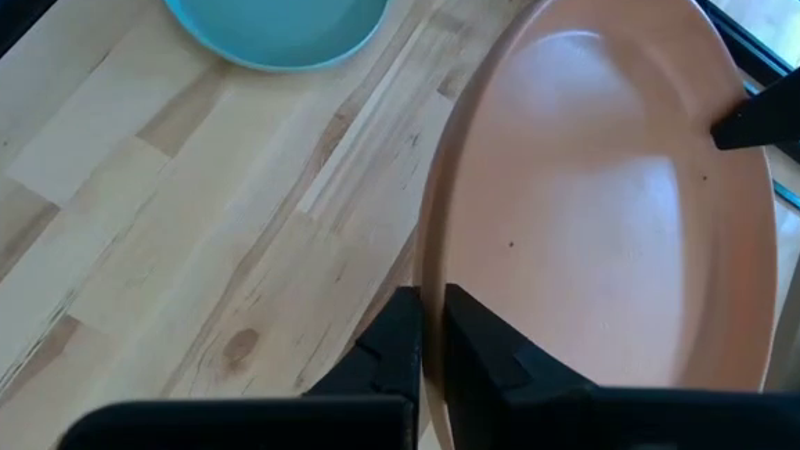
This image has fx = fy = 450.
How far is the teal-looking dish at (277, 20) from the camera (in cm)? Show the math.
Physical size ~ 15.2 cm
Opposite edges: (182, 24), (379, 24)
Size in pixels = 379 - 182 = 197 px
Distance = focal length * physical size / size in pixels = 450 * 15.2 / 197 = 34.7 cm
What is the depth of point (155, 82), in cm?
33.5
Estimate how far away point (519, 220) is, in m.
0.13
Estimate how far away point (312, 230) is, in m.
0.35
